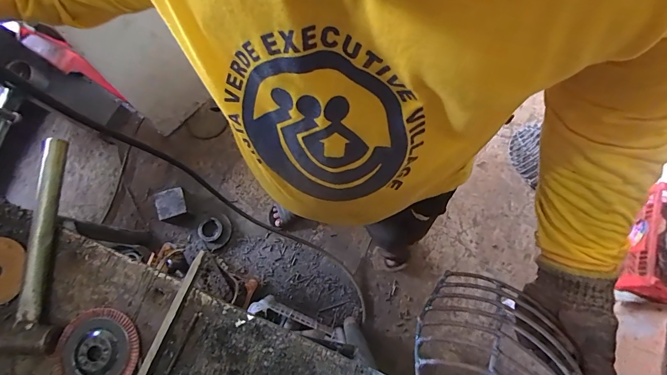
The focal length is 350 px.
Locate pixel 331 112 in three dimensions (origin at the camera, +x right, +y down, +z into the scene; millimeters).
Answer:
(-2, -55, 261)

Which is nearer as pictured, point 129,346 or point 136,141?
point 129,346

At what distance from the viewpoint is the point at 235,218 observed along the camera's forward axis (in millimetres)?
1268

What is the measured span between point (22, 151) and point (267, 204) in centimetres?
93.2

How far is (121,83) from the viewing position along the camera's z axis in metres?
0.995

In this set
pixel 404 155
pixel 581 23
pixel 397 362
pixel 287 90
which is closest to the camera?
pixel 581 23

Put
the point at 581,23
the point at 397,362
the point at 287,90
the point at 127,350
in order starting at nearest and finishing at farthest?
1. the point at 581,23
2. the point at 287,90
3. the point at 127,350
4. the point at 397,362

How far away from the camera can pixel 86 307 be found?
1.269 ft

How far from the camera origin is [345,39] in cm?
22.1

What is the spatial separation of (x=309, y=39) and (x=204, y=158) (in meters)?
1.176

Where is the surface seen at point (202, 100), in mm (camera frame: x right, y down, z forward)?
(-523, -347, 1362)

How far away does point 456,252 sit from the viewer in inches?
50.79

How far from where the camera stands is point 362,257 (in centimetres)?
127.0

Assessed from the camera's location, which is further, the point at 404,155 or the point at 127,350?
the point at 127,350

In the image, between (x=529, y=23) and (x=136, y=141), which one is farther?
(x=136, y=141)

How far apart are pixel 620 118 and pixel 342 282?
104.8cm

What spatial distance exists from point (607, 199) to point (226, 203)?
1.129 m

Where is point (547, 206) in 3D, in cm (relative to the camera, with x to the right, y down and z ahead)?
(23.2, 2.0, 40.6)

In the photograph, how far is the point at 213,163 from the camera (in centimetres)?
129.2

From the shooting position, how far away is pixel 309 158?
300mm

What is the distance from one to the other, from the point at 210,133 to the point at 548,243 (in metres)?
1.207

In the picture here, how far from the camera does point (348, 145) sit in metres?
0.287

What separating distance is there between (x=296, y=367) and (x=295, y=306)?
2.818ft
